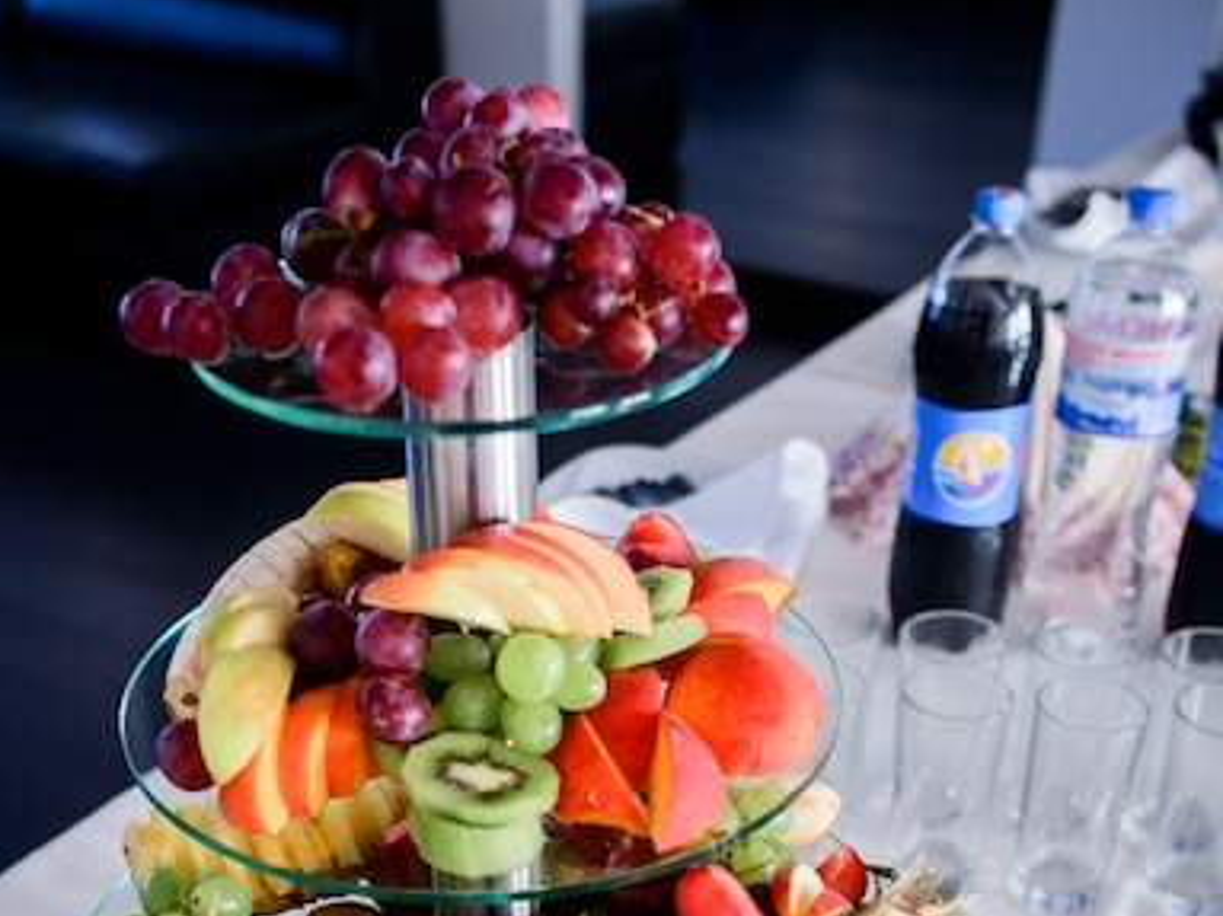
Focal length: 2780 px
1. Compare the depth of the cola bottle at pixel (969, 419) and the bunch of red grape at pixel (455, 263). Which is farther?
cola bottle
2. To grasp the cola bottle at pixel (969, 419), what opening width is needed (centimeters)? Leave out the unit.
6.1
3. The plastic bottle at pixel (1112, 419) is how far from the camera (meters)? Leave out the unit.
1.542
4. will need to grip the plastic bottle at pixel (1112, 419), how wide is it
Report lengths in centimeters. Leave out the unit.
7.2
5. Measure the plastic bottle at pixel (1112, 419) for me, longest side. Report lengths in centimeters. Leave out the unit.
25.4
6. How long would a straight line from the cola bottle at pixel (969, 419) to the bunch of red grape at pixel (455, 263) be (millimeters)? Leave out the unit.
586
